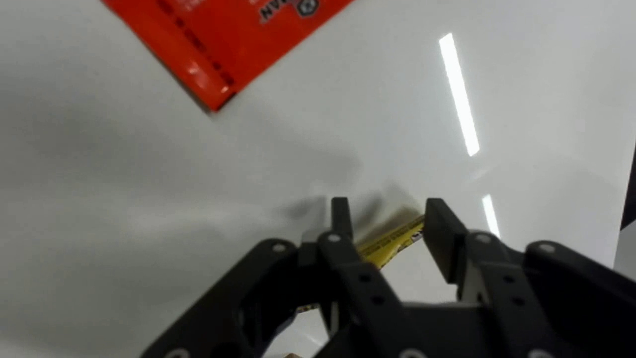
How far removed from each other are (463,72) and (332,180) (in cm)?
7.8

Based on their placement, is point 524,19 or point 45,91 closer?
point 45,91

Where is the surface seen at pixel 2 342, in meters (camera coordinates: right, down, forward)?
(-0.131, 0.067, 0.150)

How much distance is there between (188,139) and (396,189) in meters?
0.11

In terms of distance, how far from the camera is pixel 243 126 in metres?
0.14

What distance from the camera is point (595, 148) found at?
248 mm

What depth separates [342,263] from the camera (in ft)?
0.35

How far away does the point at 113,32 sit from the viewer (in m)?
0.11

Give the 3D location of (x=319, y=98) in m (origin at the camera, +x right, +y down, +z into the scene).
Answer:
(-0.001, -0.033, 0.146)

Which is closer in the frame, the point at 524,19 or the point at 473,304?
the point at 473,304

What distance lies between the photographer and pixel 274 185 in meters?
0.16

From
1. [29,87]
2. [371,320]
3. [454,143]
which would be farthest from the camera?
[454,143]

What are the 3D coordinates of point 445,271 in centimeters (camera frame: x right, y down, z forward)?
(4.8, 3.5, 14.1)

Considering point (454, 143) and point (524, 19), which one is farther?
point (454, 143)

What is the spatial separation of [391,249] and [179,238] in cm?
10.9

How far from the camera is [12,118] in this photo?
110 mm

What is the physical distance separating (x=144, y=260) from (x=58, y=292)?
0.03 metres

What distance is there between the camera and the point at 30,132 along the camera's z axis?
11.4 cm

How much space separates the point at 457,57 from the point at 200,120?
11.3cm

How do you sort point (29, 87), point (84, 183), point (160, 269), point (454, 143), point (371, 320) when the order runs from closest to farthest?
point (371, 320) < point (29, 87) < point (84, 183) < point (160, 269) < point (454, 143)

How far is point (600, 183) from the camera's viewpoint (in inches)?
10.91

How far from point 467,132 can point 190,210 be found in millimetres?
141

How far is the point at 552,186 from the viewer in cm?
25.1
